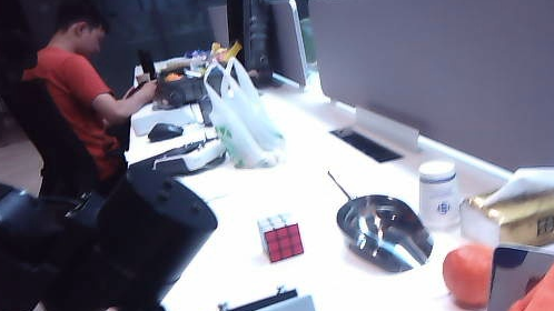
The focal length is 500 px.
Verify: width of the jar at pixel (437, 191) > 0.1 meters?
No.
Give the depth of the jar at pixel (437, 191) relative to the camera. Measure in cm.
~77.0 centimeters.
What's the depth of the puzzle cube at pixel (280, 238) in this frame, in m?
~0.778 meters.
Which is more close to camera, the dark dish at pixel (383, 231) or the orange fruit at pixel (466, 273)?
The orange fruit.
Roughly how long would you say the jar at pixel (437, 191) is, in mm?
~107 millimeters.
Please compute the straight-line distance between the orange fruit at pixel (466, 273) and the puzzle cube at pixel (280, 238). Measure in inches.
~11.9 inches.
